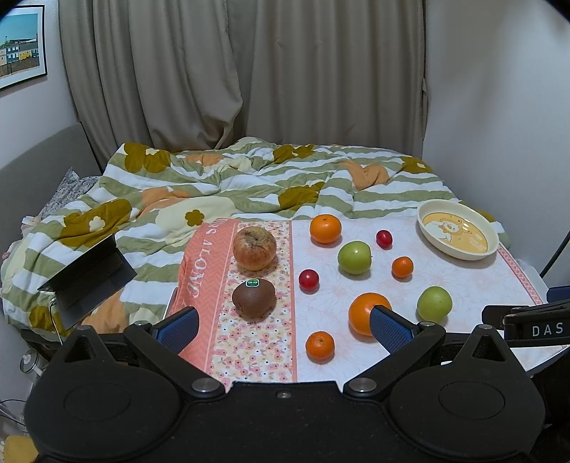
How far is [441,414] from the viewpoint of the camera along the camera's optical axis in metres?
0.044

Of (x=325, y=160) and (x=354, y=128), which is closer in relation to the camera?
(x=325, y=160)

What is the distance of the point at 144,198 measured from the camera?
36.94 inches

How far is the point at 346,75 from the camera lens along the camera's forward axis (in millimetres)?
1266

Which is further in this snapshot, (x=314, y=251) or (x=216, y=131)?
(x=216, y=131)

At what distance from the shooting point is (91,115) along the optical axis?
45.60 inches

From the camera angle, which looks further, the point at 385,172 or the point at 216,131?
the point at 216,131

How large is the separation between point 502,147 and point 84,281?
161.4 cm

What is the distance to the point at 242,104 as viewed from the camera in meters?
1.335

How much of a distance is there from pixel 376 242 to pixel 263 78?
123.1cm

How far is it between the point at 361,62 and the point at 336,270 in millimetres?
1373

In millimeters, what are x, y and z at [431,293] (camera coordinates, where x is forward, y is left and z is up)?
(327, -203, -62)

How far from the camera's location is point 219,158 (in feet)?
3.936

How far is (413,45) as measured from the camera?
41.74 inches

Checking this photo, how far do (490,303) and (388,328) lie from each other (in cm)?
38.3

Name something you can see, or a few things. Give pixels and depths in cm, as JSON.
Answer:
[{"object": "green-striped flowered quilt", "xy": [250, 186], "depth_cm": 102.6}, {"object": "small orange", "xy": [319, 344], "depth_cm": 30.1}, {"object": "kiwi", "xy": [253, 298], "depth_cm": 35.1}]

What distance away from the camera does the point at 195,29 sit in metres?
0.961

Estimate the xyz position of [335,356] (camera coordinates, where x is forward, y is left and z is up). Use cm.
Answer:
(31.3, -6.3, -13.6)
